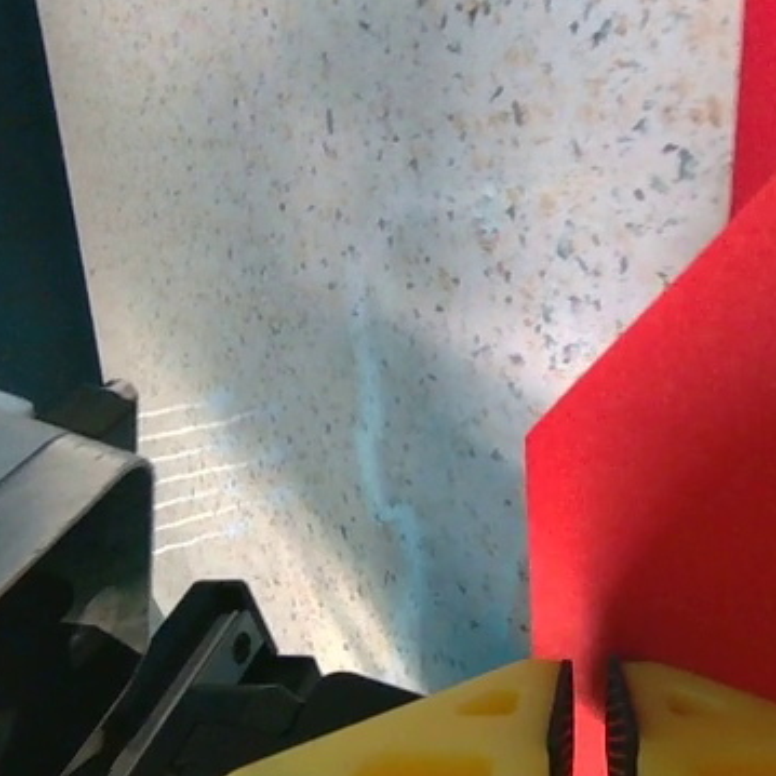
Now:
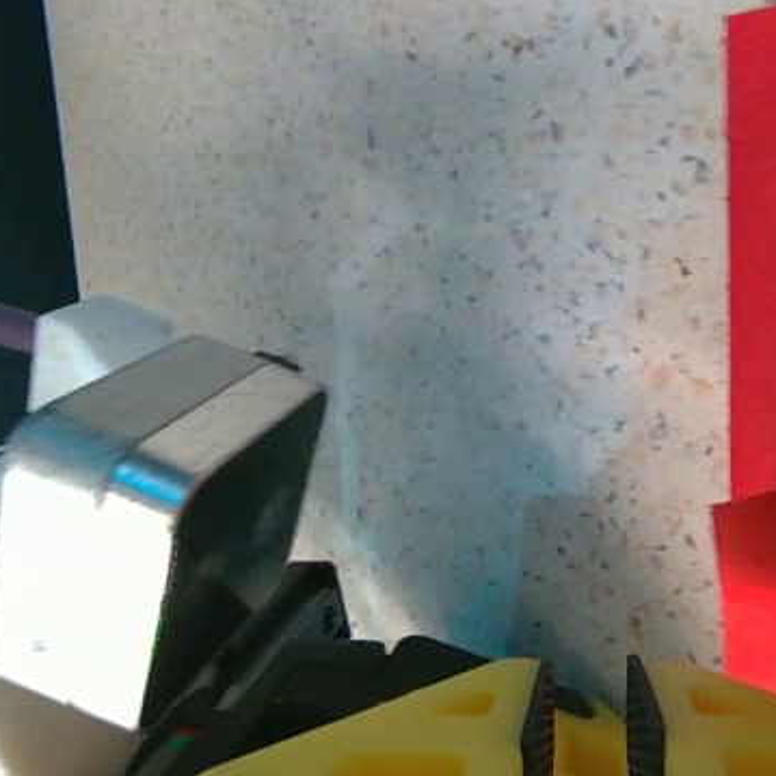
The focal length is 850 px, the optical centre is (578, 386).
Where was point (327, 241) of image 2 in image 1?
[295, 235]
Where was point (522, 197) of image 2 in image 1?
[485, 192]
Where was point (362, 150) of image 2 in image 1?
[322, 134]
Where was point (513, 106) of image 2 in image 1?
[471, 84]
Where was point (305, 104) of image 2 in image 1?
[265, 83]
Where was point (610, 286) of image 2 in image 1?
[585, 302]
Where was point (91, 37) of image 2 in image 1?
[73, 13]
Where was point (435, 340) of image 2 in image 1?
[405, 352]
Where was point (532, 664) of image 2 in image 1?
on the gripper
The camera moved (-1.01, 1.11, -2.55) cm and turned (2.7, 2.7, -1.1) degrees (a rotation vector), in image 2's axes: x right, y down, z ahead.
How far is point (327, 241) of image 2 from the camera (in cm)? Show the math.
In image 1: (295, 235)
Lens distortion: small
Without the rotation = (295, 235) rotated by (-2.7, -2.7, 1.1) degrees = (255, 268)
Shift in x = 255 − 327 = -72 px
Pixels from centre = 255 − 578 = -323 px
Depth = (focal length × move right − pixels from centre × move ahead) ÷ shift = (850 × (-1.01) − (-323) × (-2.55)) ÷ (-72) = (-858.5 − 823.65) ÷ (-72) = -1682.15 ÷ (-72) = 23.4 cm
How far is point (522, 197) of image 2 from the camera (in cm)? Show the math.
In image 1: (485, 192)
Lens distortion: small
Without the rotation = (485, 192) rotated by (-2.7, -2.7, 1.1) degrees = (449, 231)
Shift in x = 449 − 522 = -73 px
Pixels from centre = 449 − 578 = -129 px
Depth = (focal length × move right − pixels from centre × move ahead) ÷ shift = (850 × (-1.01) − (-129) × (-2.55)) ÷ (-73) = (-858.5 − 328.95) ÷ (-73) = -1187.45 ÷ (-73) = 16.3 cm
